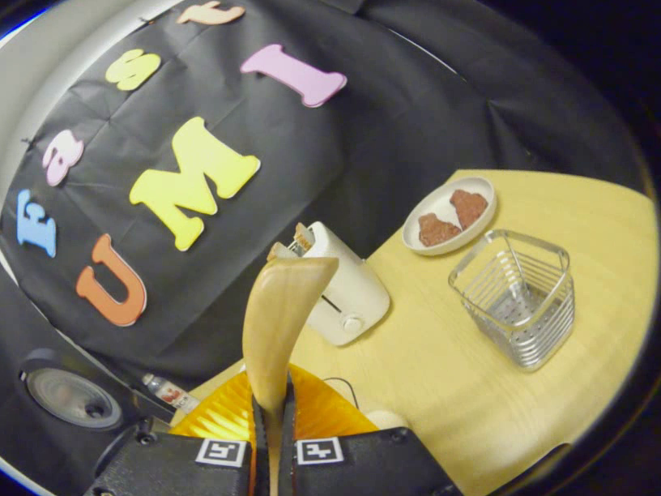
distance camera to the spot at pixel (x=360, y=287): 15 inches
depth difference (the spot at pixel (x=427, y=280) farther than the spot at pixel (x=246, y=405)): 13 inches
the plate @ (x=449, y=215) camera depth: 20 inches
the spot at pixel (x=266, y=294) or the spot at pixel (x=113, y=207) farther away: the spot at pixel (x=113, y=207)
